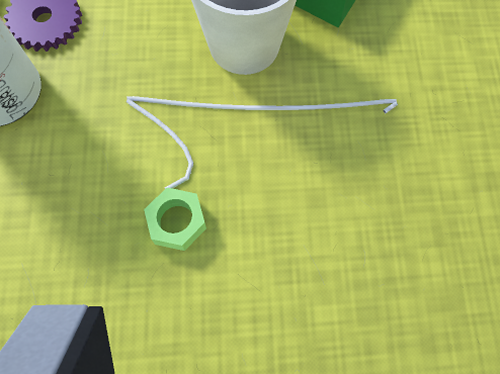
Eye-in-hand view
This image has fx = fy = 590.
* **claw tip to the nut at (166,203) distance:** 27.7 cm
* **fingertips nearer the gear at (50,28) or pixel (13,248):** pixel (13,248)
* **tool tip to pixel (178,196) along axis:** 23.5 cm
* **forward fingertip travel left to pixel (253,212):** 24.6 cm
* **pixel (253,212) side relative to gripper (left/right):** left
